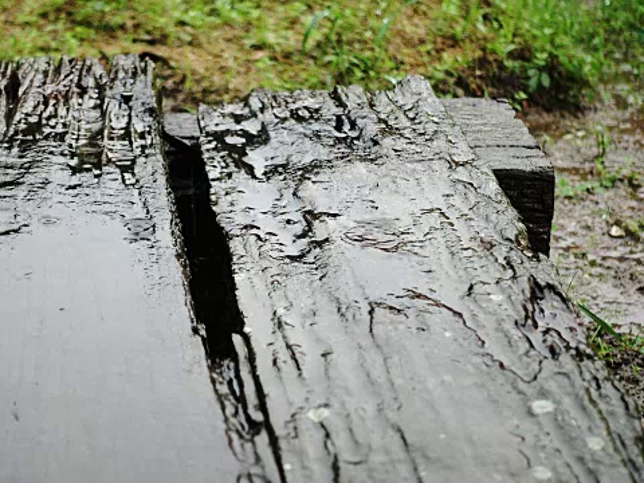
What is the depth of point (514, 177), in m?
0.652
